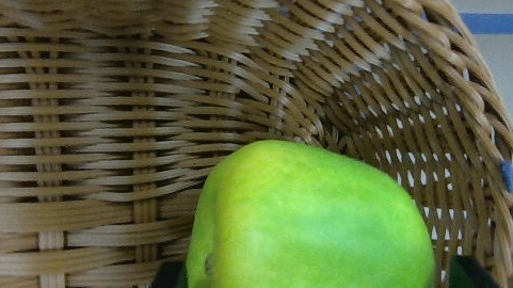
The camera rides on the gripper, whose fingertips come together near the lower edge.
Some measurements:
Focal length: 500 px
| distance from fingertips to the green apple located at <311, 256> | 0.022 m |
